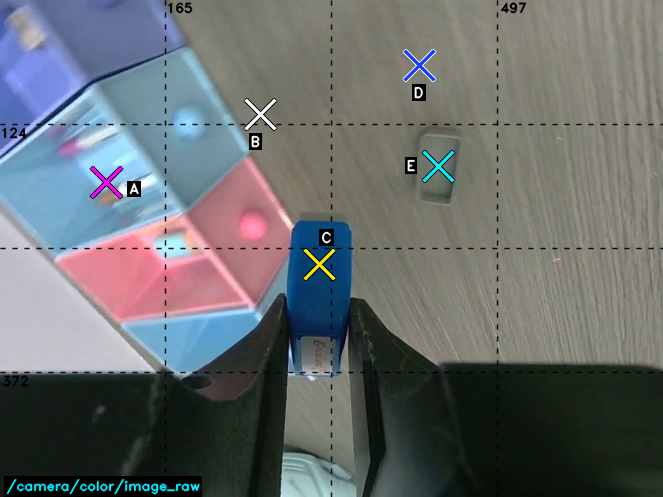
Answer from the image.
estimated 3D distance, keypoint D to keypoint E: 2.3 inches
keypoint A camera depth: 13.5 inches
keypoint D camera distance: 8.1 inches
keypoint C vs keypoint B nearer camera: Keypoint C
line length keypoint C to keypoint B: 6.3 inches
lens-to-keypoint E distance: 9.4 inches
